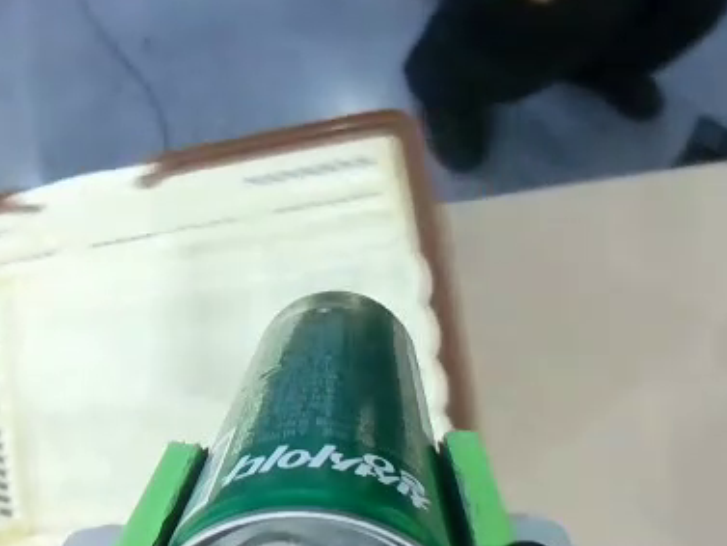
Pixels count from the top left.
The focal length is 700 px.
| the surface at 39,120 camera depth | 1.53 meters. |
| range to the surface at 132,18 | 1.54 meters. |
| est. distance the surface at 234,99 to the surface at 712,529 | 1.29 meters. |
